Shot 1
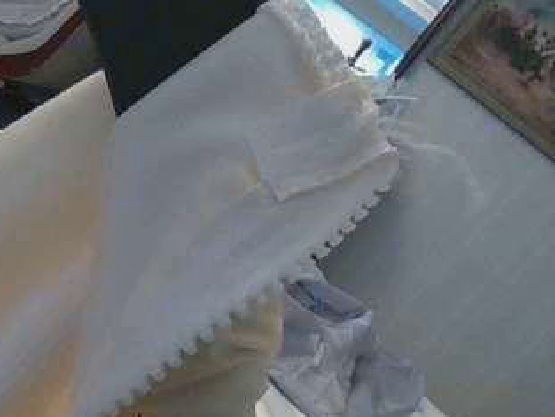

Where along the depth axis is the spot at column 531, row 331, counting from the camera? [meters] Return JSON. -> {"answer_m": 3.36}
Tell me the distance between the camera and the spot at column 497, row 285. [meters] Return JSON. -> {"answer_m": 3.37}
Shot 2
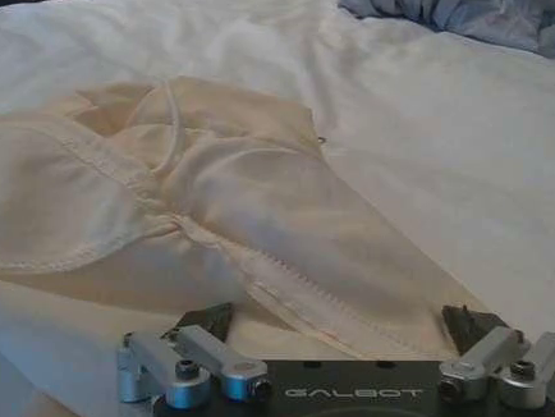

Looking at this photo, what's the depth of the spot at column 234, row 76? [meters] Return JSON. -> {"answer_m": 0.53}
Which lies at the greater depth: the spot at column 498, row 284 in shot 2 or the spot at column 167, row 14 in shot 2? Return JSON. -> {"answer": "spot at column 167, row 14 in shot 2"}
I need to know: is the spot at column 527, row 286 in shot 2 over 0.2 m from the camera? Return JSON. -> {"answer": true}
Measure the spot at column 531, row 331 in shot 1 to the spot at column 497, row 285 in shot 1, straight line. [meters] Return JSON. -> {"answer_m": 0.26}
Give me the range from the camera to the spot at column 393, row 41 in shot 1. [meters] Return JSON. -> {"answer_m": 3.33}
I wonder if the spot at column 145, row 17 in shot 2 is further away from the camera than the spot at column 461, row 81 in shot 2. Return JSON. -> {"answer": true}
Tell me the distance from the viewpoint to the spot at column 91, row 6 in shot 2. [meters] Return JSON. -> {"answer_m": 0.71}
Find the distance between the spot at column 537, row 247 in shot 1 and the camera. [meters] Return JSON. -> {"answer_m": 3.34}
